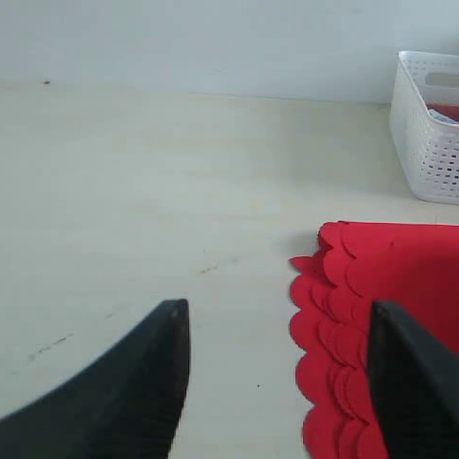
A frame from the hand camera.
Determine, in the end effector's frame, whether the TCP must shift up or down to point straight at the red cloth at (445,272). Down
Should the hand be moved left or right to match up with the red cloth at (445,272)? Right
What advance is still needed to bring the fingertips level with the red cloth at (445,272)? 25 cm
